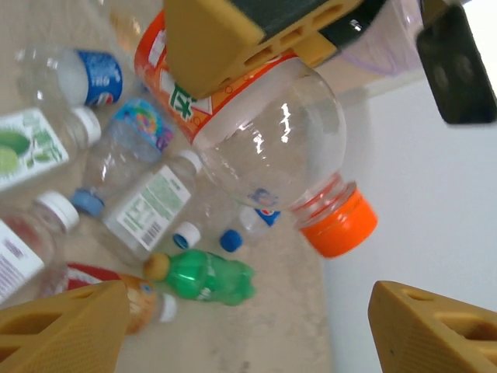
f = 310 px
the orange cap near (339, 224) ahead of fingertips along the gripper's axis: 3 centimeters
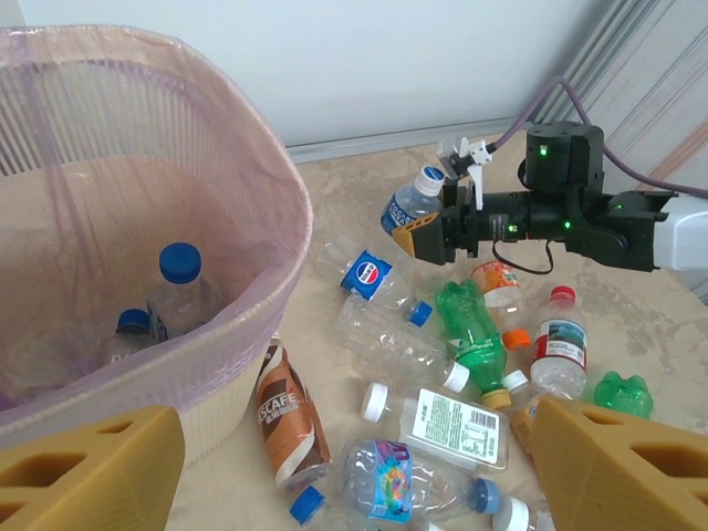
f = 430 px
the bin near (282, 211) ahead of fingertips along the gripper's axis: 18 centimeters
